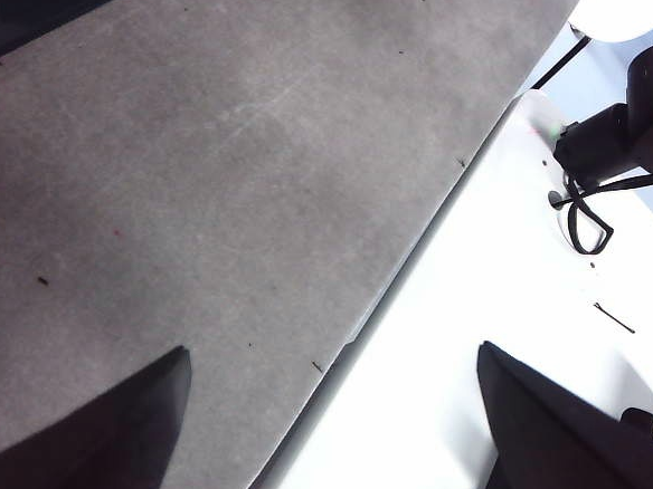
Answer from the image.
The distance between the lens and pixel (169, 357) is 11.3 cm.
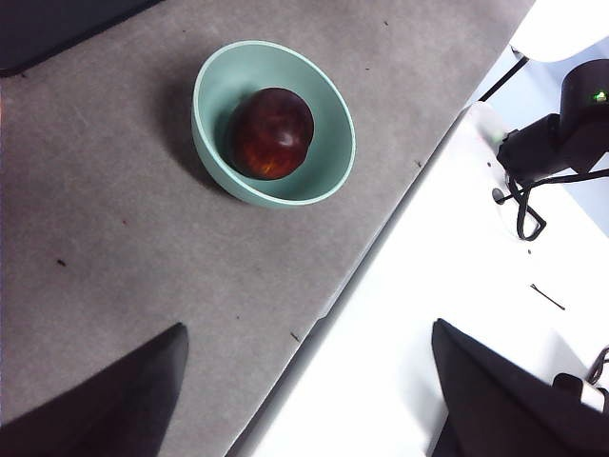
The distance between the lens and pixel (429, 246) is 40.4 cm.
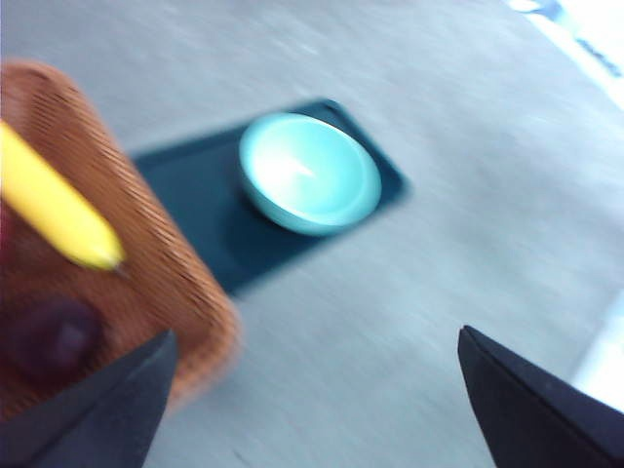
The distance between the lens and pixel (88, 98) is 42.5 cm.
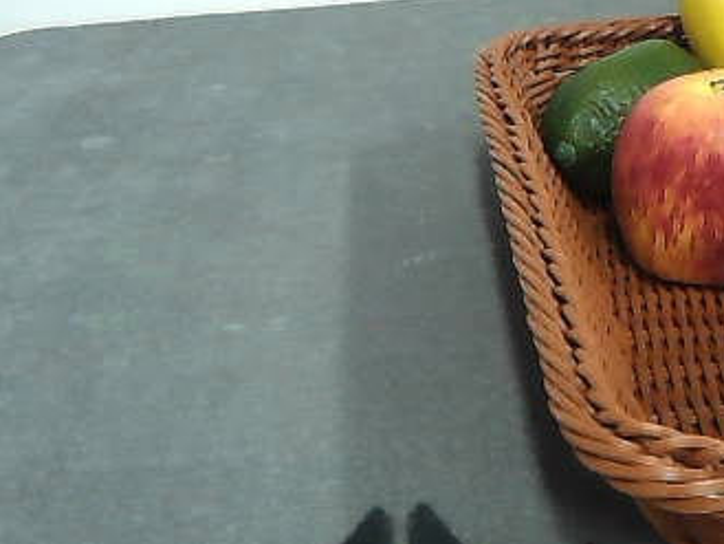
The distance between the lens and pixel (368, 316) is 37.1 cm.
